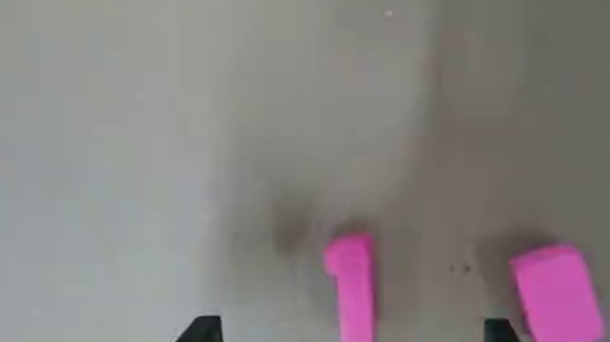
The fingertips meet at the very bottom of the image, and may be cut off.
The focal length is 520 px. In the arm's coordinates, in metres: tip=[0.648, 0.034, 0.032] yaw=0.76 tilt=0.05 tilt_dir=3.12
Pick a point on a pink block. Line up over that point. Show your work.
Pink block: pixel (550, 276)
Where the gripper would land: (362, 306)
Offset right in the picture ~ 0.063 m
Offset up in the picture ~ 0.012 m
Picture right, in the arm's axes = (cos(yaw), sin(yaw)) = (cos(0.76), sin(0.76)) = (0.725, 0.689)
Picture up, in the arm's axes = (-sin(yaw), cos(yaw)) = (-0.689, 0.725)
Move = offset right * picture right + offset up * picture up = 0.063 * (0.725, 0.689) + 0.012 * (-0.689, 0.725) = (0.037, 0.052) m
Goal = tip + move = (0.648, 0.034) + (0.037, 0.052) = (0.685, 0.086) m
Length of the move = sqrt(0.037**2 + 0.052**2) = 0.064 m
Lined up to begin with (within 0.02 m)? 0.064 >= 0.02, so no
